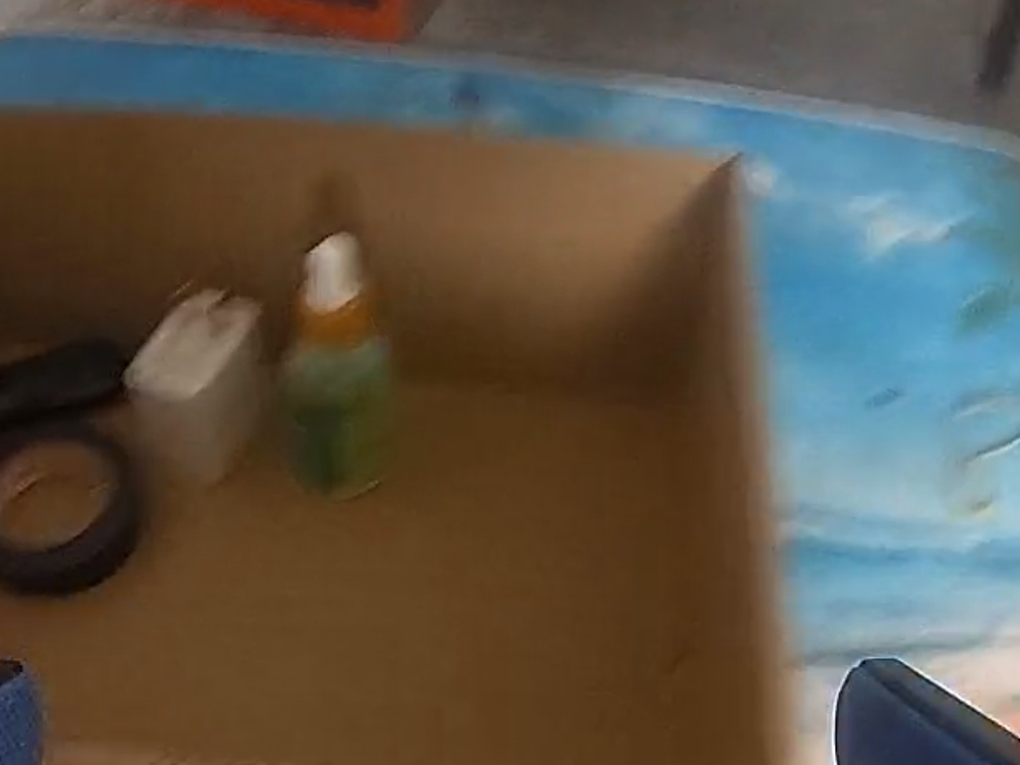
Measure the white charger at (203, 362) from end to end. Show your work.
Real span ≈ 6.7 cm
Edge pixels: (168, 484), (224, 292)
Span in pixels = sqrt((224 - 168)^2 + (484 - 292)^2) = 200 px
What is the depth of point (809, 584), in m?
0.391
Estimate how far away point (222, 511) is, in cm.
40.6
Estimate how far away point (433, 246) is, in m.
0.402
